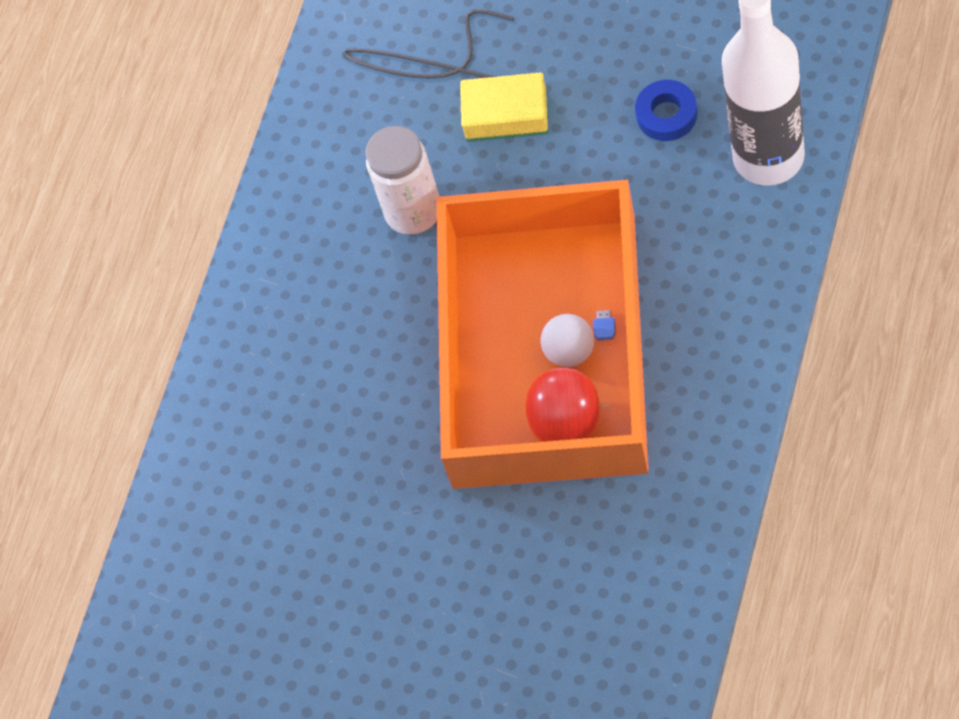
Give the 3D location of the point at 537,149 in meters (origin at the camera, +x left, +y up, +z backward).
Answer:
(-0.062, 0.227, -2.933)

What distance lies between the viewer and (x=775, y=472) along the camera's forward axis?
3.75 metres

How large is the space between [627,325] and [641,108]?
295 millimetres

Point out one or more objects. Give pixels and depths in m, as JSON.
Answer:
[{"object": "ball", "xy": [567, 340], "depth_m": 2.764}]

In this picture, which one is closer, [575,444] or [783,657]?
[575,444]

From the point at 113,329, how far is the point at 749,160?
1.44 metres

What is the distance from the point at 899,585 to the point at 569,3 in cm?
105.9

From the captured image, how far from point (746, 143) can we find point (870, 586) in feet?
3.40

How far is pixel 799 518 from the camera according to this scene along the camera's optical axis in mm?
3720

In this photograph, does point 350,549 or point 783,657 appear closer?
point 350,549

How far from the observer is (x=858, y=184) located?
12.918 ft

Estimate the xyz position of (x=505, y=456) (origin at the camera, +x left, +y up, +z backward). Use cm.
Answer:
(-2.6, -9.6, -270.0)

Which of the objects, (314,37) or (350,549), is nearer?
(350,549)

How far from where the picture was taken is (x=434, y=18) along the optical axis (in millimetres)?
3027

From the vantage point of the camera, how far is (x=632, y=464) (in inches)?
107.29

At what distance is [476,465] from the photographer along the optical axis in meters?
2.72

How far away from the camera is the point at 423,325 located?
2857mm

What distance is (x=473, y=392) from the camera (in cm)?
281.0
